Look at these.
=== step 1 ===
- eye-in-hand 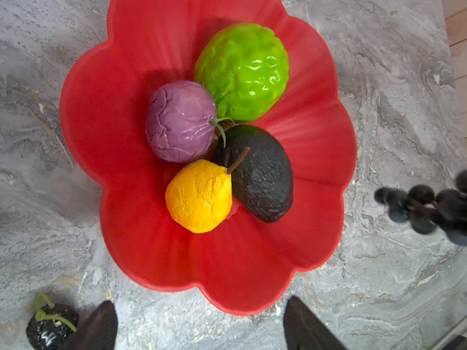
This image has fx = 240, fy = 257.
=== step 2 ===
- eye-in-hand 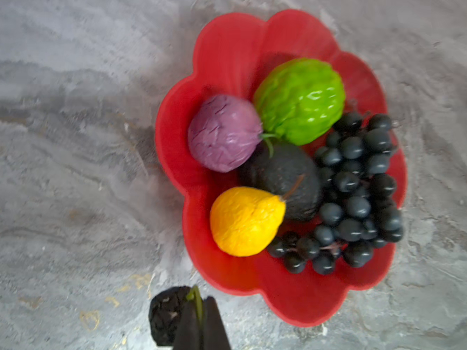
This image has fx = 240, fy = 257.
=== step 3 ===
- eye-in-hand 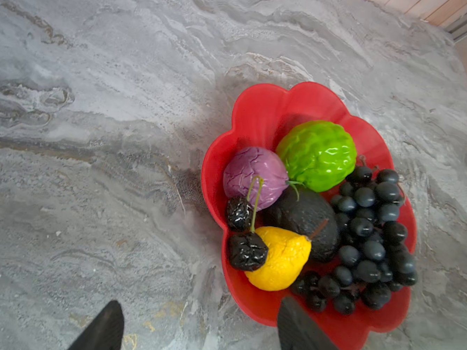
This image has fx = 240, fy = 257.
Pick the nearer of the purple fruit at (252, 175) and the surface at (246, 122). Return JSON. {"result": "purple fruit at (252, 175)"}
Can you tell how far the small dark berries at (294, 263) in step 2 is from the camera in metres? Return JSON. {"result_m": 0.220}
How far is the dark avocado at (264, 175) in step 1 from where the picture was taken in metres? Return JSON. {"result_m": 0.190}
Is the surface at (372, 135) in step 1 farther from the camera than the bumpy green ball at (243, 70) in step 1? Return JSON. {"result": true}
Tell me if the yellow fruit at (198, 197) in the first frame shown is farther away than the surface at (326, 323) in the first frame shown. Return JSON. {"result": false}
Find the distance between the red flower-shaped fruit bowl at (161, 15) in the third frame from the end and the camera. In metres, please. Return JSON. {"result_m": 0.174}
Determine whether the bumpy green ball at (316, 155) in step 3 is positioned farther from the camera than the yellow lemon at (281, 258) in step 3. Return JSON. {"result": true}
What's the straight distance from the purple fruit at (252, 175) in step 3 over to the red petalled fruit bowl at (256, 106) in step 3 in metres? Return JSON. {"result_m": 0.081}
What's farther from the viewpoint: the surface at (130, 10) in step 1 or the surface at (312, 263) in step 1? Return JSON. {"result": "surface at (312, 263) in step 1"}
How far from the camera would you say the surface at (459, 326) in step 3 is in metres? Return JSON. {"result_m": 0.369}
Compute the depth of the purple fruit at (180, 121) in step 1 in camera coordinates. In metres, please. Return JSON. {"result_m": 0.157}
